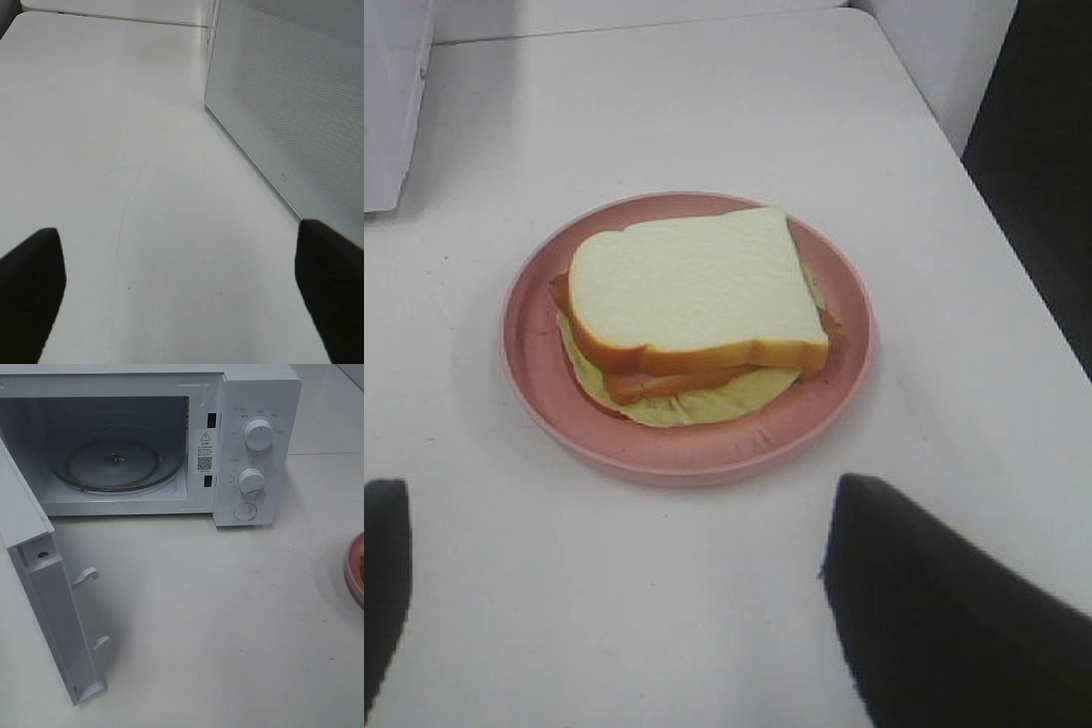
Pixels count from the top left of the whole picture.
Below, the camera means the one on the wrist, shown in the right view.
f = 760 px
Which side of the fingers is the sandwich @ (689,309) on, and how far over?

4.3 cm right, approximately.

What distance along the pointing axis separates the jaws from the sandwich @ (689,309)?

About 27.6 cm, forward only.

